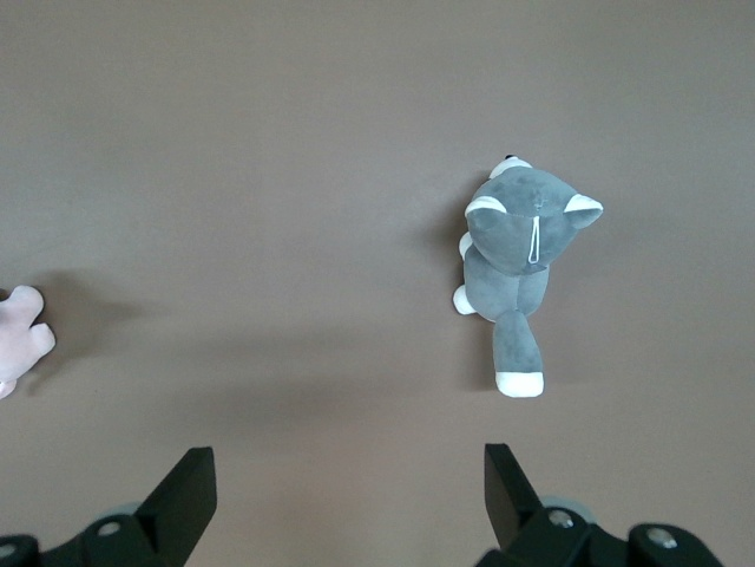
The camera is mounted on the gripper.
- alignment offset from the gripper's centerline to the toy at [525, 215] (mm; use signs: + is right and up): [160, 95]
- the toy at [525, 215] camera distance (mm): 459
